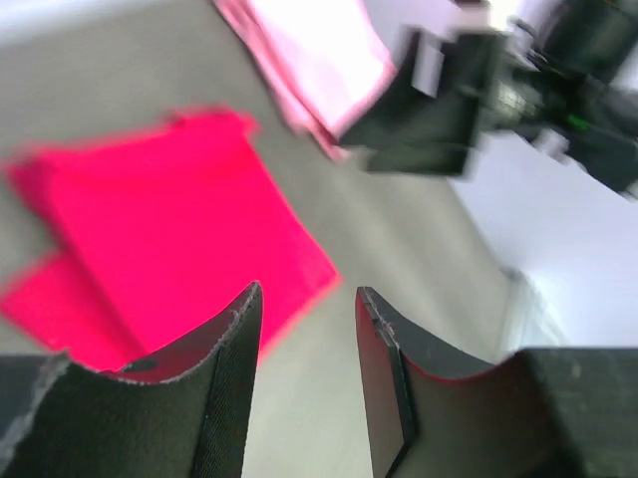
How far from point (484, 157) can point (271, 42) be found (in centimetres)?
43.4

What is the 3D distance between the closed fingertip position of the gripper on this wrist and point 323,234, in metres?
0.31

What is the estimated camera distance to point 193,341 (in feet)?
0.29

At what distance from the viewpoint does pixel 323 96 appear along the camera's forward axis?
1.611ft

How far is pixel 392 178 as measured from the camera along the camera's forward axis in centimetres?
58.3

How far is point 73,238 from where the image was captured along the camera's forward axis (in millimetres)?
273

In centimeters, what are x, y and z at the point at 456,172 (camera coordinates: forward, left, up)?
(30.0, -10.5, 5.3)

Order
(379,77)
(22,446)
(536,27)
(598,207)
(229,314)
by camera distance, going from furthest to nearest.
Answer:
1. (598,207)
2. (379,77)
3. (536,27)
4. (229,314)
5. (22,446)

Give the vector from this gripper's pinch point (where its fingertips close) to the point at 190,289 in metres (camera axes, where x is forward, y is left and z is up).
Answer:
(0.172, 0.103, -0.021)

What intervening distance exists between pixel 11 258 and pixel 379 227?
0.40 meters

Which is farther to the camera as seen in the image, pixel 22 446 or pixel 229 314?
pixel 229 314

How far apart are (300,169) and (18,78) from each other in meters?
0.27

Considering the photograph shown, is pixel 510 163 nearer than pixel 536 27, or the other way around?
pixel 536 27

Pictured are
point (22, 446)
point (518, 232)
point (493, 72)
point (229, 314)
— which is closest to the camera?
point (22, 446)

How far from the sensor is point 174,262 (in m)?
0.32

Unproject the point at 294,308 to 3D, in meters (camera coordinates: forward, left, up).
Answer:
(0.371, 0.024, -0.063)

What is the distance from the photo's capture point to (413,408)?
6.2 centimetres

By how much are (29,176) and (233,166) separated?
15.7 centimetres

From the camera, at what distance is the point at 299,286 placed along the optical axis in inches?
14.91

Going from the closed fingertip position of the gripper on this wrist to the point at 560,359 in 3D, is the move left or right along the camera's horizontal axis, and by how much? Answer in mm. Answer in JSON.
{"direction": "right", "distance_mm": 24}

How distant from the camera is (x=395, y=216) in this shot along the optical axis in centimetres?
56.4

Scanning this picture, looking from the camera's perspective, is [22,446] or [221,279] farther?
[221,279]

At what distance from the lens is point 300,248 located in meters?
0.39

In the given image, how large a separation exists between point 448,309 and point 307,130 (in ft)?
1.11

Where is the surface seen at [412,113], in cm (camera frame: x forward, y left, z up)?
(34.3, -8.1, 11.3)

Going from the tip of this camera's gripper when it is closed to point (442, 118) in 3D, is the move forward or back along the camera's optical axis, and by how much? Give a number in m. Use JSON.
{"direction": "forward", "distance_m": 0.128}

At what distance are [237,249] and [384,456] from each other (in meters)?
0.29
